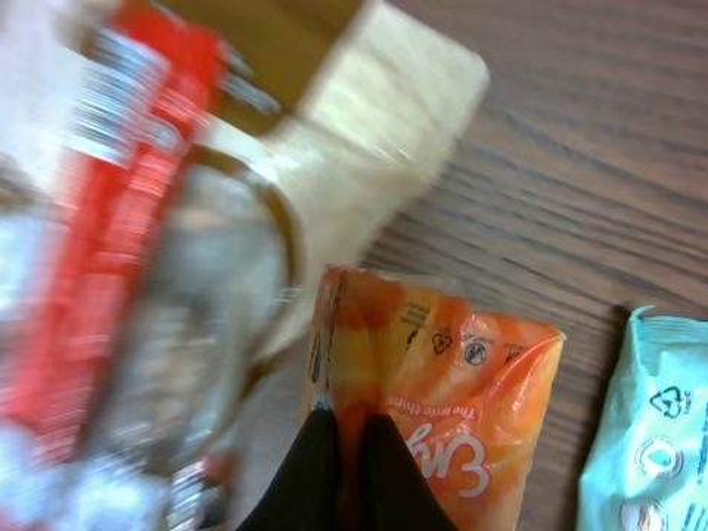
If the left and right halves of the photo were swapped, would the barcode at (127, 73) end up in the right half?
yes
Cutting the print down the middle and keeping only the right piece, would you still have most of the barcode?
no
